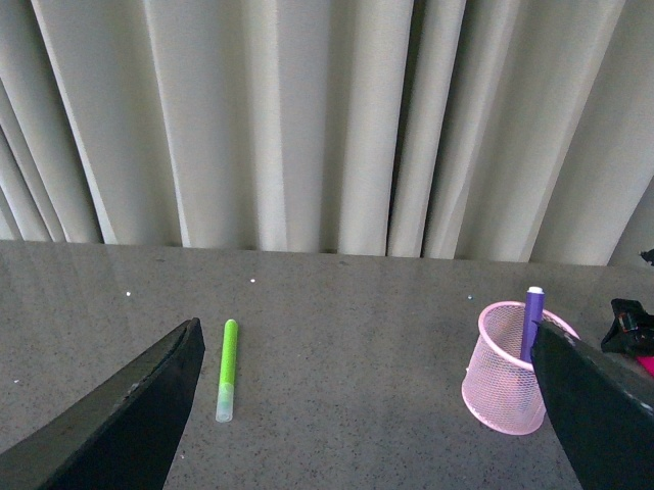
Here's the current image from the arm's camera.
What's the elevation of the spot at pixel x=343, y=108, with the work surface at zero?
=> About 22.7 centimeters
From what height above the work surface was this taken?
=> About 34.6 centimeters
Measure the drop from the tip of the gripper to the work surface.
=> About 27.7 centimeters
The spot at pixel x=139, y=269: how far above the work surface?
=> About 0.0 centimeters
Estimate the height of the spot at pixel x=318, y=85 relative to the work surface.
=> About 25.9 centimeters
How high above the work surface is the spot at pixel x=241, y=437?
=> About 0.0 centimeters
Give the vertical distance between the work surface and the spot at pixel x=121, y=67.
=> About 26.9 centimeters
